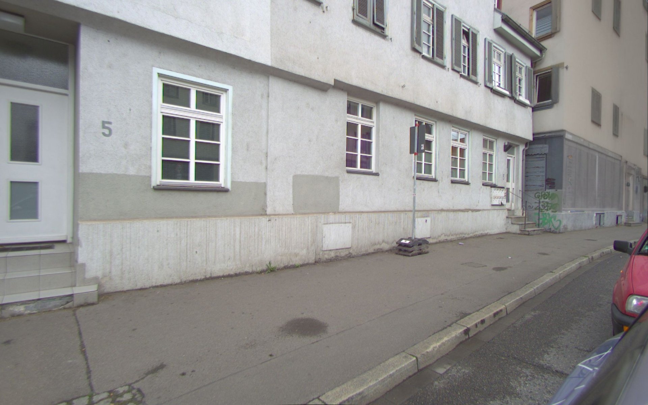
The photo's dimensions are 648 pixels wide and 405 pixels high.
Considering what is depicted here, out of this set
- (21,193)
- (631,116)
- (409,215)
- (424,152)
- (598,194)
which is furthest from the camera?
(631,116)

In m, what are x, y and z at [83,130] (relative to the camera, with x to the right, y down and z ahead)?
(-3.07, -0.85, 4.35)

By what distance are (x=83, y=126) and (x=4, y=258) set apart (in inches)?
68.8

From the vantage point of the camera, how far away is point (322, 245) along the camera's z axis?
22.1 ft

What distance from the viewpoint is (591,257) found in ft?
26.2

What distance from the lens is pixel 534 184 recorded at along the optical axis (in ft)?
46.6

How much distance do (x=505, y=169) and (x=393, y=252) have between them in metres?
7.35

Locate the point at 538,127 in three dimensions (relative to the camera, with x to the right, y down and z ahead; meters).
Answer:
(9.11, -2.85, 13.98)

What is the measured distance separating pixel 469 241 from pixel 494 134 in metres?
4.35

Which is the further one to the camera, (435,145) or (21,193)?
(435,145)

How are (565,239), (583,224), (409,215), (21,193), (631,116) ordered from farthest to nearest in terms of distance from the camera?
(631,116) → (583,224) → (565,239) → (409,215) → (21,193)

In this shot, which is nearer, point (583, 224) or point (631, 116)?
point (583, 224)

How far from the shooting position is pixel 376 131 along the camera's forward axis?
8.04 meters

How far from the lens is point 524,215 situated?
1293cm

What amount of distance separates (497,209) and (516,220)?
44.2 inches

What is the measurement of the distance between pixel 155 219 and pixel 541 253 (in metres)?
8.50

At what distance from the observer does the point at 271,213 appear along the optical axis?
6088mm

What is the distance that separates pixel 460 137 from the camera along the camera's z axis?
34.9ft

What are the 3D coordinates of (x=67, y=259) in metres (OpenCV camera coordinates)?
(-3.25, 0.76, 4.32)

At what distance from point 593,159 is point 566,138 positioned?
234 cm

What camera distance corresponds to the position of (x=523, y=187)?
44.6ft

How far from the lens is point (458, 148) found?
10.7m

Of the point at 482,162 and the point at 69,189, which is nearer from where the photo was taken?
the point at 69,189
